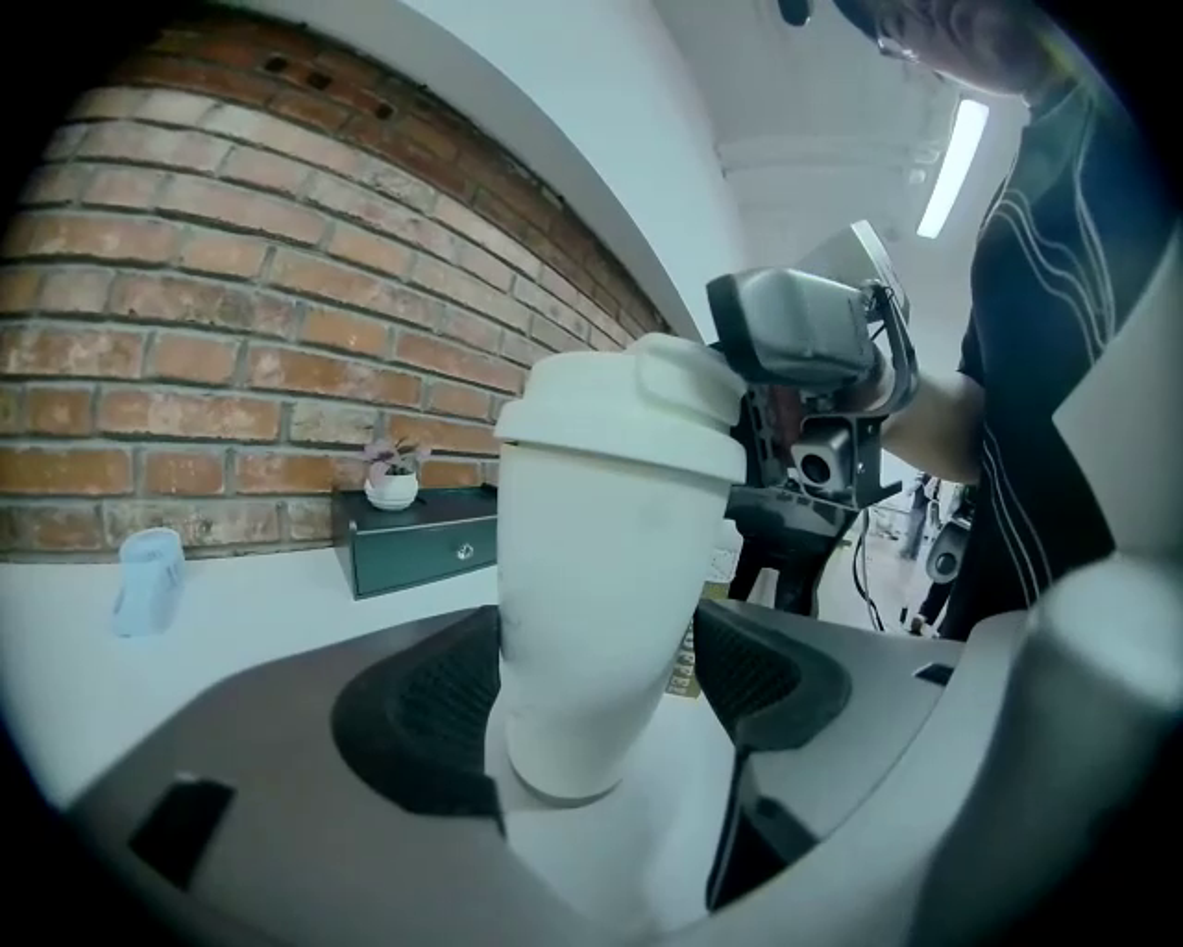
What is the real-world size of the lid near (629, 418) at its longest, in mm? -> 55 mm
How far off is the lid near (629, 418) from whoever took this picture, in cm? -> 5.7 cm
